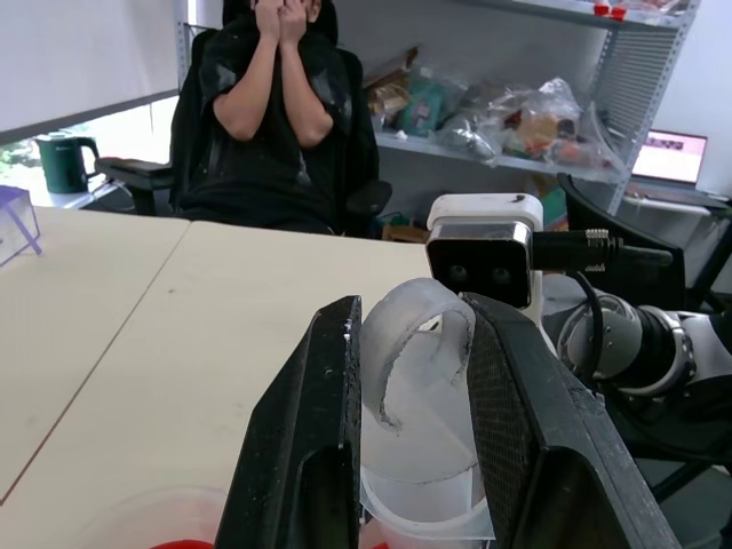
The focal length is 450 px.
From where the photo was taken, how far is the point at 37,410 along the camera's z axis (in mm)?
328

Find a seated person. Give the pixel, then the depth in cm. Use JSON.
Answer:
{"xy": [280, 103], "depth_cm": 108.4}

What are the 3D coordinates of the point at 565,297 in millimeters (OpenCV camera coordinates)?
(125, 12, 279)

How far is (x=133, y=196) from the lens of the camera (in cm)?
111.7

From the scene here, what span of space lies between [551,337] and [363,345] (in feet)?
0.71

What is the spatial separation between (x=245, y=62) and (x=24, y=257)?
0.76 meters

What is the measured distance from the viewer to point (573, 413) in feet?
0.21

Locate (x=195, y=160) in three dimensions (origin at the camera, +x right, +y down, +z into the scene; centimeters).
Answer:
(-42.5, -29.8, 113.0)

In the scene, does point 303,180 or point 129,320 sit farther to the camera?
point 303,180

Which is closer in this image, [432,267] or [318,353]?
[318,353]

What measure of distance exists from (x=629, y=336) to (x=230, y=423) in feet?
0.94

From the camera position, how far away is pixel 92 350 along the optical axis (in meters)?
0.39

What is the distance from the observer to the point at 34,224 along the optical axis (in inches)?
20.68

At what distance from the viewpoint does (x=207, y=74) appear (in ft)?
3.50

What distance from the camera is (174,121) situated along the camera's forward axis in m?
1.14

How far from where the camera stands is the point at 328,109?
1.12 m

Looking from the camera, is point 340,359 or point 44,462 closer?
point 340,359
